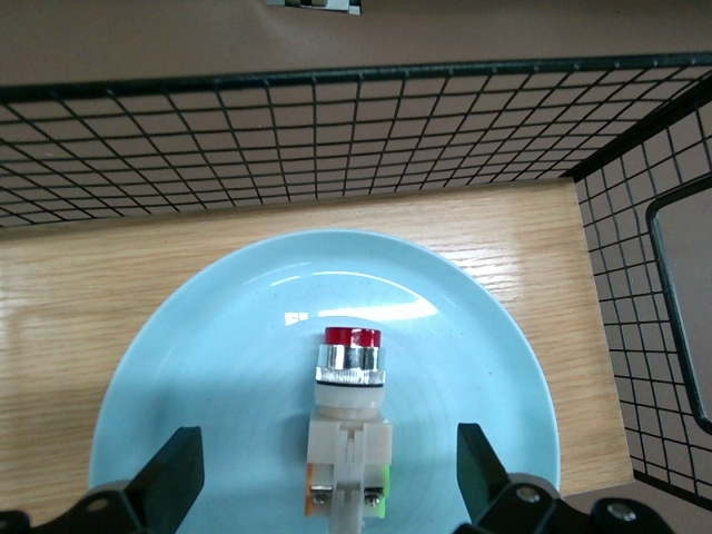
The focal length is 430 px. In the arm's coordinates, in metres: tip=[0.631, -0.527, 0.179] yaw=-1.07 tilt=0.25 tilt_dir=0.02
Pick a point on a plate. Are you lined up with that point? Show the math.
Plate: pixel (221, 357)
Spot straight below the gripper: (332, 434)
Offset right in the image ≈ -0.047 m
Offset up in the image ≈ 0.029 m
Image right, in the arm's axes = (cos(yaw), sin(yaw)) = (cos(-1.07), sin(-1.07)) = (0.480, -0.877)
Image up, in the arm's axes = (-sin(yaw), cos(yaw)) = (0.877, 0.480)
Move = offset right × image right + offset up × image up = -0.047 × (0.480, -0.877) + 0.029 × (0.877, 0.480) = (0.003, 0.055) m
Target = tip + move = (0.631, -0.527) + (0.003, 0.055) = (0.634, -0.472) m
Length of the move = √(0.003² + 0.055²) = 0.055 m
Lined up (within 0.02 m)? 0.055 ≥ 0.02, so no
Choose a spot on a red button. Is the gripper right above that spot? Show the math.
Red button: pixel (349, 423)
Spot straight below the gripper: (332, 434)
Offset right in the image ≈ 0.006 m
Offset up in the image ≈ 0.005 m
Image right, in the arm's axes = (cos(yaw), sin(yaw)) = (cos(-1.07), sin(-1.07)) = (0.480, -0.877)
Image up, in the arm's axes = (-sin(yaw), cos(yaw)) = (0.877, 0.480)
Move = offset right × image right + offset up × image up = 0.006 × (0.480, -0.877) + 0.005 × (0.877, 0.480) = (0.007, -0.003) m
Target = tip + move = (0.631, -0.527) + (0.007, -0.003) = (0.638, -0.530) m
Length of the move = √(0.007² + (-0.003)²) = 0.008 m
Lined up (within 0.02 m)? 0.008 < 0.02, so yes
